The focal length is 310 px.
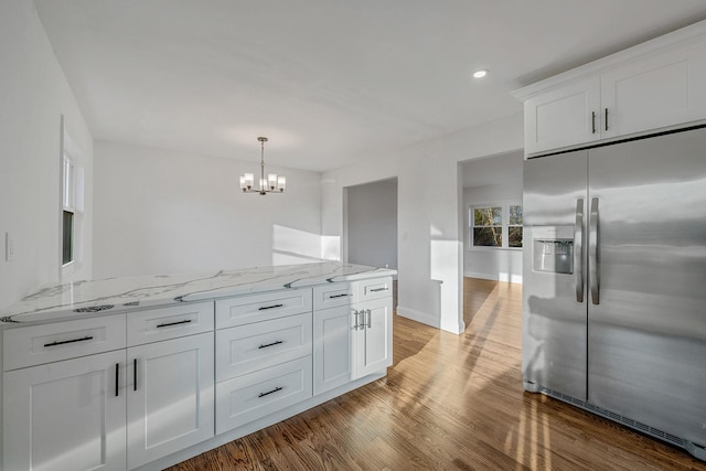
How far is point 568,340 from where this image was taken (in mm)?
2217

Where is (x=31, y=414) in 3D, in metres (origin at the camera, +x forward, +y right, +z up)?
(1.28, -1.34, -0.74)

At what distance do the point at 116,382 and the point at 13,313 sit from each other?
1.63ft

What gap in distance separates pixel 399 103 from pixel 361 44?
104cm

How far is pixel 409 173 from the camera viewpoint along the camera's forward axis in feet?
14.8

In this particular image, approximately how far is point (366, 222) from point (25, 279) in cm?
665

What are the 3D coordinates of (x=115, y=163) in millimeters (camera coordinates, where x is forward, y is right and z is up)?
(4375, -3390, 1023)

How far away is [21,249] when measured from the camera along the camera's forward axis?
1.66 m

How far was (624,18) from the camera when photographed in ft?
5.99

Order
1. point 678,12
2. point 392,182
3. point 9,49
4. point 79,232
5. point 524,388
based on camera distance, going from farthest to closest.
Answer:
point 392,182
point 79,232
point 524,388
point 678,12
point 9,49

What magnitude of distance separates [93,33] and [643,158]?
359cm

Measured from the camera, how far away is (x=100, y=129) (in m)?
3.86

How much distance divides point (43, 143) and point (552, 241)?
3.60 meters

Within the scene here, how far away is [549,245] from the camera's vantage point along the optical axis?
2.33 metres

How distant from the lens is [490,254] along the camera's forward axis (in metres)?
8.25

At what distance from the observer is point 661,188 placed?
183 cm

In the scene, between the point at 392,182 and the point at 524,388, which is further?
the point at 392,182

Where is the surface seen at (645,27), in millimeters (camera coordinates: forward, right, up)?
(1897, 1811, 1289)

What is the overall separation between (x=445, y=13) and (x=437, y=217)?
2.61 metres

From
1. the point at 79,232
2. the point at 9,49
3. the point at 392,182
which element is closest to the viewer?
the point at 9,49

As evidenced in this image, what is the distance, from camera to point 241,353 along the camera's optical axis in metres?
1.83

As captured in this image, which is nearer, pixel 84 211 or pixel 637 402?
pixel 637 402

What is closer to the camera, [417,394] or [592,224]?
[592,224]
